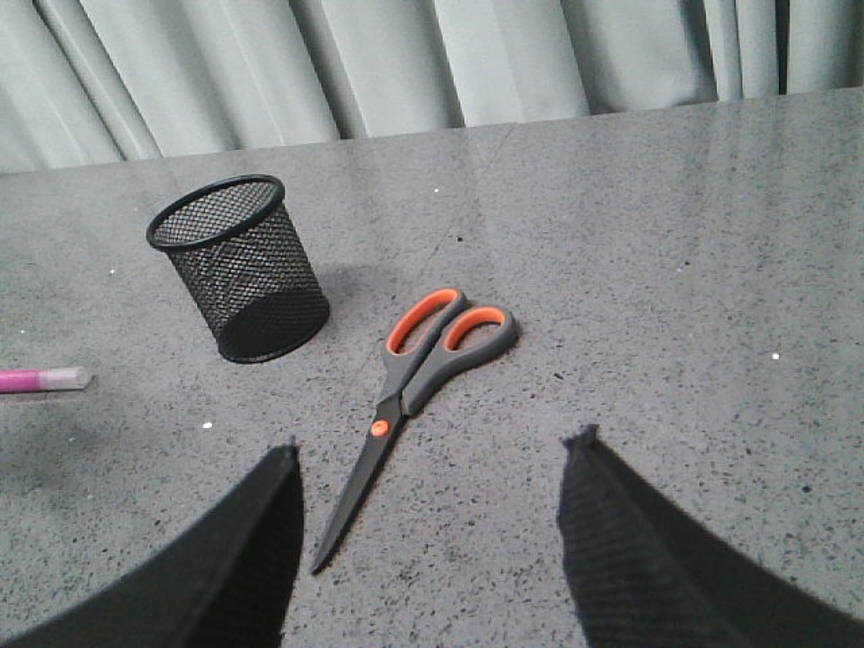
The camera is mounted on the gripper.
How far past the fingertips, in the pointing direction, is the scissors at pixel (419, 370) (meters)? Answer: Still 0.248 m.
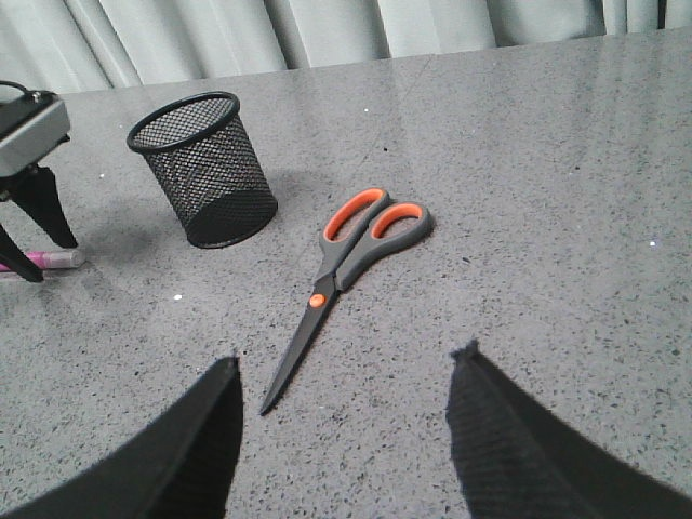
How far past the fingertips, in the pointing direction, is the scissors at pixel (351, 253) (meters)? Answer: Still 0.247 m.
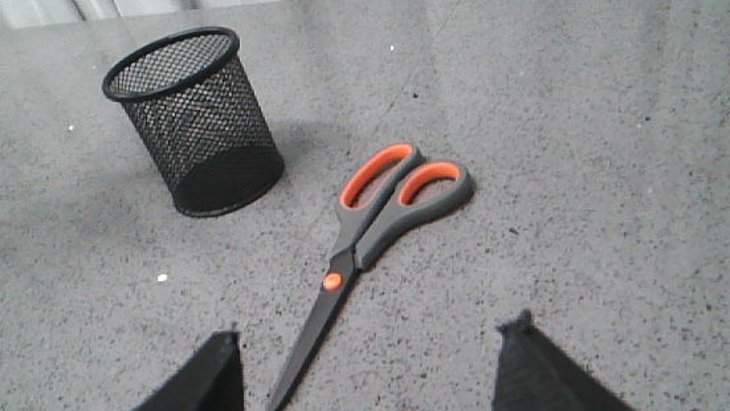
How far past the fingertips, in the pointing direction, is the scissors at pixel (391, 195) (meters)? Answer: Still 0.271 m.
